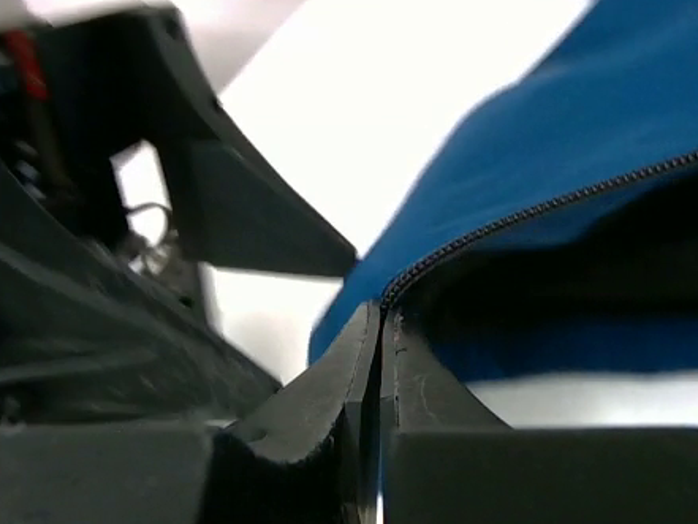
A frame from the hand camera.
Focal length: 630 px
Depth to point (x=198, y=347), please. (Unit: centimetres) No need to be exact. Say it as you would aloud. eighteen centimetres
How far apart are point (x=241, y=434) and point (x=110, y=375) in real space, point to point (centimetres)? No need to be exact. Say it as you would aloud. twelve centimetres
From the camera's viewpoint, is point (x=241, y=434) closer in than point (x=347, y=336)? yes
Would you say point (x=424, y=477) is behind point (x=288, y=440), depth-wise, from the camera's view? no
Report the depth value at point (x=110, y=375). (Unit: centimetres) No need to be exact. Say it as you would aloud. nineteen centimetres
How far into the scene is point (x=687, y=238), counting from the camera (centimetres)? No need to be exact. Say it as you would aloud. twenty-two centimetres
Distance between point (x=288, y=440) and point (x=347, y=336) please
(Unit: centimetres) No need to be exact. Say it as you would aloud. five centimetres
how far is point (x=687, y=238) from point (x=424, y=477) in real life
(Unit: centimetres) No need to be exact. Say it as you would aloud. twenty-two centimetres
